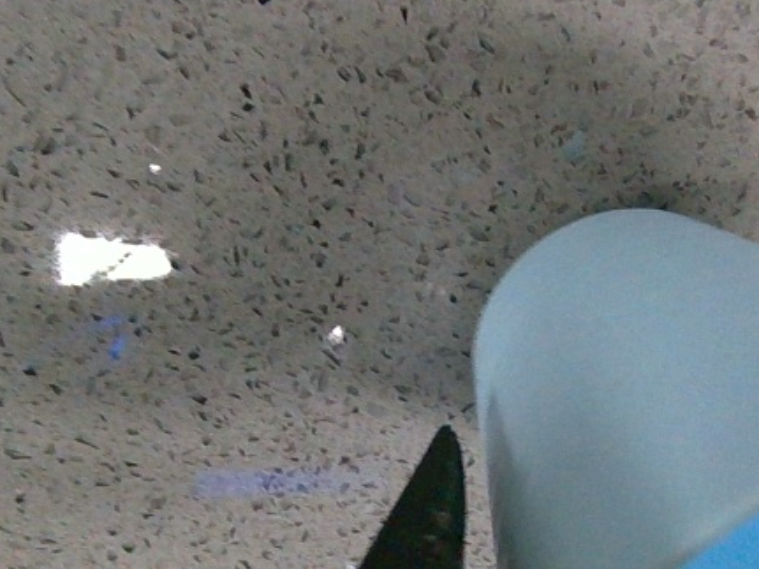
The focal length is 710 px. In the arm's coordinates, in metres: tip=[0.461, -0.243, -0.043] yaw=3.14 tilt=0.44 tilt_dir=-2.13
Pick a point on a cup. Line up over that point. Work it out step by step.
Cup: pixel (677, 437)
Where the gripper would land: (397, 393)
Offset right in the image ≈ 0.009 m
Offset up in the image ≈ 0.015 m (measured in the arm's xy plane; from this camera angle, the point appears below the landing spot)
Image right, in the arm's axes = (cos(yaw), sin(yaw)) = (cos(3.14), sin(3.14)) = (-1.000, 0.002)
Image up, in the arm's axes = (-sin(yaw), cos(yaw)) = (-0.002, -1.000)
Move = offset right · image right + offset up · image up = 0.009 · (-1.000, 0.002) + 0.015 · (-0.002, -1.000) = (-0.009, -0.015) m
Target = tip + move = (0.461, -0.243) + (-0.009, -0.015) = (0.452, -0.258) m
Distance to move = √((-0.009)² + (-0.015)²) = 0.017 m
Lined up before moving (within 0.02 m)? 0.017 < 0.02, so yes
